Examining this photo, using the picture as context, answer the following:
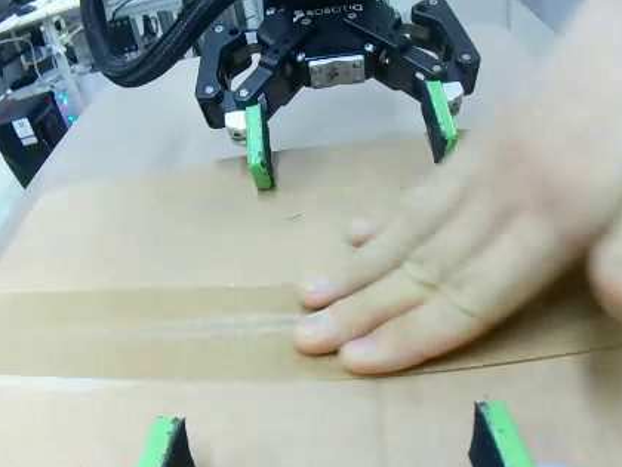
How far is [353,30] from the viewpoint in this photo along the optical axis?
0.280m

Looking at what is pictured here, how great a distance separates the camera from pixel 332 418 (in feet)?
0.553

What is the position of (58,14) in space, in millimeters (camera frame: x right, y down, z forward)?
(-868, -772, 1618)

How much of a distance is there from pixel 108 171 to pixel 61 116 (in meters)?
1.587

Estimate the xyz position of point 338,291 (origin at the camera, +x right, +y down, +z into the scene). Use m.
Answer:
(0.010, 0.022, 0.203)

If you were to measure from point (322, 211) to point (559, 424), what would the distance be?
14.5cm

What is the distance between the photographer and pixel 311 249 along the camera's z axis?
9.19 inches

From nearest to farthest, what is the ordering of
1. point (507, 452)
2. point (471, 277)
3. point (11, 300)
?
point (507, 452) → point (471, 277) → point (11, 300)

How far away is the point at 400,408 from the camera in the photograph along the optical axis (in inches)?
6.57

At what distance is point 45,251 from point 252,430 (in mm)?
160

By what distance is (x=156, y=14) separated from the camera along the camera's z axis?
1.982m

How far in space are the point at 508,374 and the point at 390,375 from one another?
0.134 ft

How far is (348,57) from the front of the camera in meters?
0.277

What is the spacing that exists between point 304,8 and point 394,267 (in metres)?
0.167

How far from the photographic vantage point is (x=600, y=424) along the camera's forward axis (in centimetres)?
14.8

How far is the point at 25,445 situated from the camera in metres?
0.171

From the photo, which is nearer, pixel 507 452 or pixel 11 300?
pixel 507 452

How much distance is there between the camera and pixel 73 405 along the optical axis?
178mm

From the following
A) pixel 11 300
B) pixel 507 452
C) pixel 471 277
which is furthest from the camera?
pixel 11 300

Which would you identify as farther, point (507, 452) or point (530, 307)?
point (530, 307)

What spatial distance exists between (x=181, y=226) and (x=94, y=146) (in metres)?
0.395

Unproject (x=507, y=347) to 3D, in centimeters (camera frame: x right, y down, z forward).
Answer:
(6.9, 3.9, 17.7)

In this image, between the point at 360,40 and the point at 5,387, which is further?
the point at 360,40
